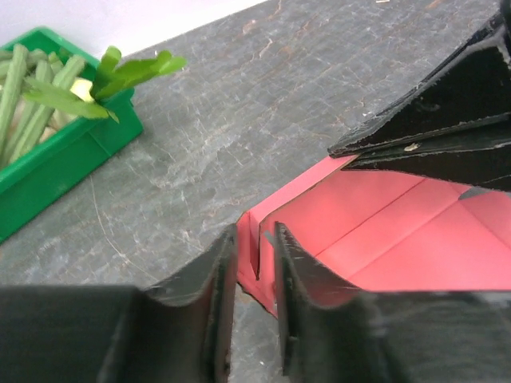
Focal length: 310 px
(1) Is the fingertip distance to the green tray near (x=34, y=181) shorter than 6 inches?
Solution: No
